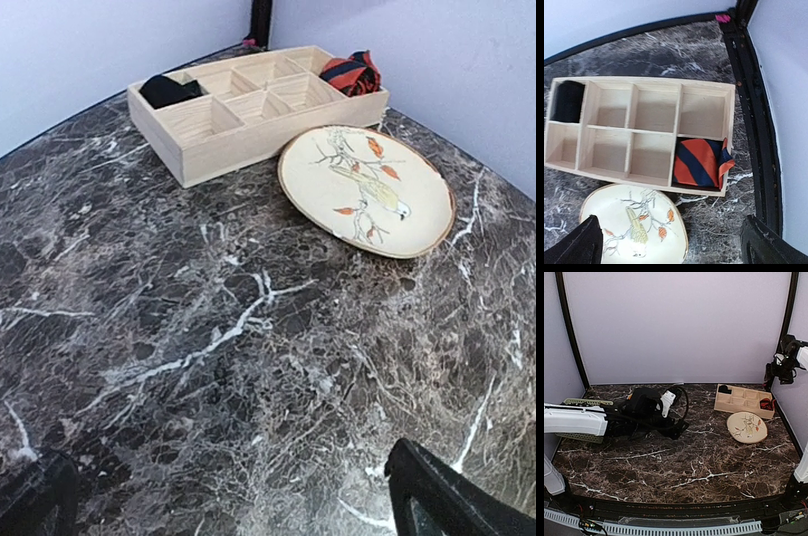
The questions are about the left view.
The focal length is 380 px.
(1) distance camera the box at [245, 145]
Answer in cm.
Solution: approx. 39.8 centimeters
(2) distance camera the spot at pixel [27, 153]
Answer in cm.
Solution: approx. 40.3 centimeters
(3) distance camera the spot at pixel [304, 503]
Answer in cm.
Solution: approx. 23.5 centimeters
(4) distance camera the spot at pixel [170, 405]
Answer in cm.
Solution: approx. 26.4 centimeters
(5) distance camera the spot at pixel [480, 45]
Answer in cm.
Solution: approx. 45.2 centimeters
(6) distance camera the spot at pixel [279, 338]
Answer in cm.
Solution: approx. 30.7 centimeters
